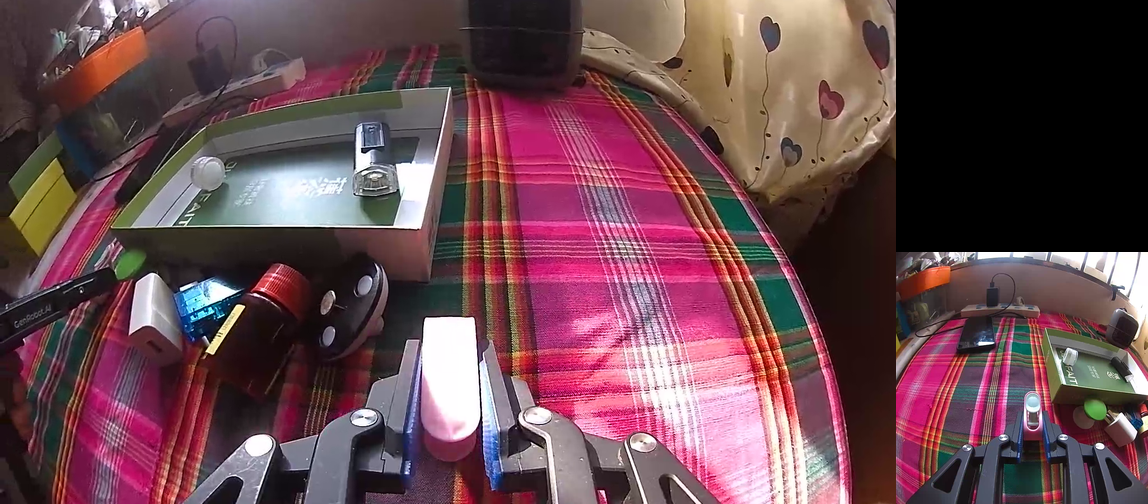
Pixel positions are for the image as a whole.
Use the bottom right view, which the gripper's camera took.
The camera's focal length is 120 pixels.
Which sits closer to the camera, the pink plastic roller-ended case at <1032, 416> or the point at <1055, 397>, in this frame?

pink plastic roller-ended case at <1032, 416>

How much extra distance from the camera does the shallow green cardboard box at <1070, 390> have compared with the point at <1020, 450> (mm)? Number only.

47

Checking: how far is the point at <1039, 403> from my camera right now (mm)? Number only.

116

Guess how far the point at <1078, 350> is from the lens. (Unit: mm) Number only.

234

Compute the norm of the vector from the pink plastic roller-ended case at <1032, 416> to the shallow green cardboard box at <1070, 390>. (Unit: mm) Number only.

50

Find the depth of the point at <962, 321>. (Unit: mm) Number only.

301

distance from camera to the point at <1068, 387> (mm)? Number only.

117

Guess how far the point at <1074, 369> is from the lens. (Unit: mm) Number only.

189

